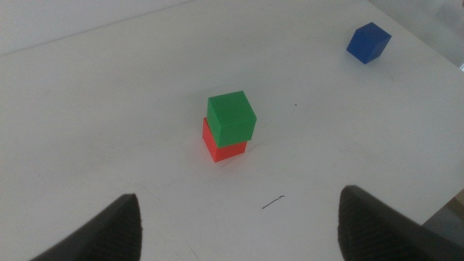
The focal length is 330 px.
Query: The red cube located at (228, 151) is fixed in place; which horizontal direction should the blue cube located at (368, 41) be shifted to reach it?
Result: Left.
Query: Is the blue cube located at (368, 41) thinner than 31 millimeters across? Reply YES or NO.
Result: NO.
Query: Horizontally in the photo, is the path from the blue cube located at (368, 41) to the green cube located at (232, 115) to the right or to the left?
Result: Left.
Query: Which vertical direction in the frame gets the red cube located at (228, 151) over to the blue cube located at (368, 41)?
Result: Up.
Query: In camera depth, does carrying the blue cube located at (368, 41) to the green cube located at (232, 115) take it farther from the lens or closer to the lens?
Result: Closer.
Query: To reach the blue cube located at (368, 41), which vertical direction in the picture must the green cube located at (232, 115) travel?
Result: Up.
